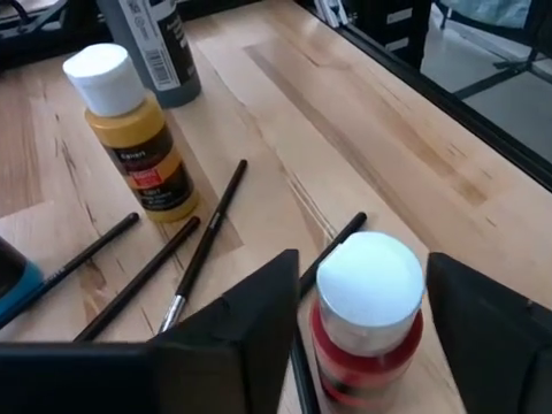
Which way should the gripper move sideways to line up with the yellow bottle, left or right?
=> Left
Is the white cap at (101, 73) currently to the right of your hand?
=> No
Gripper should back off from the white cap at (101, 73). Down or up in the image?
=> Down
